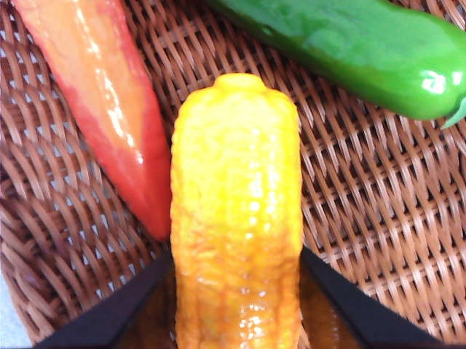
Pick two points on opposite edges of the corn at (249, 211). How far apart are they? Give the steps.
Real span ≈ 4.1 cm
Endpoints: (170, 211), (301, 211)
Apparent span = 301 − 170 = 131 px
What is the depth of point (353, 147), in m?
0.141
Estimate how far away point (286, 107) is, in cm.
10.0
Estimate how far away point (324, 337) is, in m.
0.091
